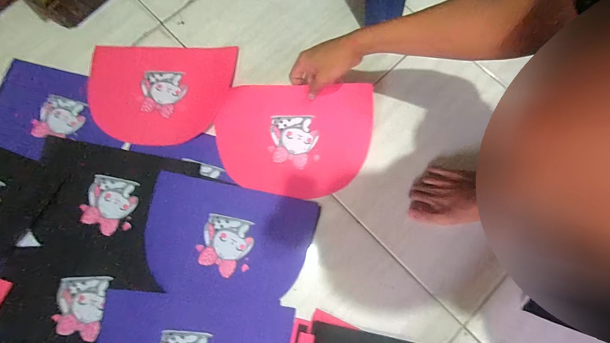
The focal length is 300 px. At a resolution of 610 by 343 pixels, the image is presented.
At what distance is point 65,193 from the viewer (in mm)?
531

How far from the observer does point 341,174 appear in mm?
540

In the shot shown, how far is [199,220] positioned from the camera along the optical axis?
519 millimetres

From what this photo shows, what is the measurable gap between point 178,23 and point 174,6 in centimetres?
5.3

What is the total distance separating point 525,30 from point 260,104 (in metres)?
0.385

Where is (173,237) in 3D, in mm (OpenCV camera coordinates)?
(-228, 114, 513)

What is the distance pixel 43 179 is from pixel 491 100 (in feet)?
2.763

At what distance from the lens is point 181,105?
22.25 inches

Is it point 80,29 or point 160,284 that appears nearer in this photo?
point 160,284

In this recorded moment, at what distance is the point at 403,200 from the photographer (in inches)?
20.95

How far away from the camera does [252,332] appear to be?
48.3 centimetres

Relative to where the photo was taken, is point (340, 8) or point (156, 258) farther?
point (340, 8)

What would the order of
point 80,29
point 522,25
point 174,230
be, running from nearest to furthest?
1. point 522,25
2. point 174,230
3. point 80,29

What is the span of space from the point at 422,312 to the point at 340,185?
24.9 cm

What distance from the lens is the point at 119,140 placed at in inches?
21.57

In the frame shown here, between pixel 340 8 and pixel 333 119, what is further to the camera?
pixel 340 8

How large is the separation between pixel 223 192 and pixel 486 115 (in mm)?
507

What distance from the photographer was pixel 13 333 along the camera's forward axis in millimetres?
470

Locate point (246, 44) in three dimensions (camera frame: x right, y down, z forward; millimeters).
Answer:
(-118, -255, 595)

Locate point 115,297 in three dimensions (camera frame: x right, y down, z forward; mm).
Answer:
(-315, 210, 491)

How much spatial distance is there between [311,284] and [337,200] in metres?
0.150

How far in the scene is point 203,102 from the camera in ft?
1.847

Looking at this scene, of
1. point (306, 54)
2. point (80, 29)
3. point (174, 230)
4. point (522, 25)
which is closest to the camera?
point (522, 25)
